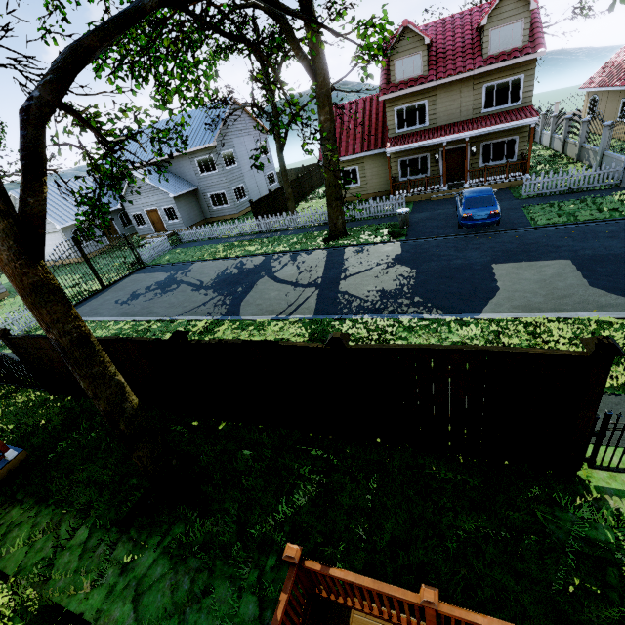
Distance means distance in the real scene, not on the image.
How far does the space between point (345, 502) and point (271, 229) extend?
20.0m

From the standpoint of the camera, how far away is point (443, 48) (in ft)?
61.8

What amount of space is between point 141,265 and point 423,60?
22.3 metres

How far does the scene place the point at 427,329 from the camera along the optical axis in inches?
356

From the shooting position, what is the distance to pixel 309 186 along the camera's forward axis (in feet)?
104

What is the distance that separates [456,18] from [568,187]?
13002 millimetres

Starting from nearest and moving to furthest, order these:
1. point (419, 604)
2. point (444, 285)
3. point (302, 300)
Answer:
1. point (419, 604)
2. point (444, 285)
3. point (302, 300)

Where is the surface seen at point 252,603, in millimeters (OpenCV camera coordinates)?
(-842, 4071, 4379)

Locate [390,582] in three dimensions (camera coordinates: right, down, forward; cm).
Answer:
(104, 362, 419)

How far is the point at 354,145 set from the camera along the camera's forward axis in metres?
22.7

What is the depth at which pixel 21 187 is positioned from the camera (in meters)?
3.97

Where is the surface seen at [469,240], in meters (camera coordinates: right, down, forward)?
(6.96, -3.19, 13.87)

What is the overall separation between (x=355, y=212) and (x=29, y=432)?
1827 cm

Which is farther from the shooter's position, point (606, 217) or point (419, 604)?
point (606, 217)

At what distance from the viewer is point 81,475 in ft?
22.7

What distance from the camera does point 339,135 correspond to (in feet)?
76.6

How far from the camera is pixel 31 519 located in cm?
634

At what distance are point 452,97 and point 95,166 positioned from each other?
20301 mm

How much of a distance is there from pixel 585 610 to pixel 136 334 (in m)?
14.3

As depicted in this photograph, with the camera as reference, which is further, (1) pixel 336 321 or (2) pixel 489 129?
(2) pixel 489 129

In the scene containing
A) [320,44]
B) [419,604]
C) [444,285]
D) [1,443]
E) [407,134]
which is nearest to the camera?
[419,604]

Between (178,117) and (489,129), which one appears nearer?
(489,129)

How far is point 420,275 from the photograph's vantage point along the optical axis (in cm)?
1205
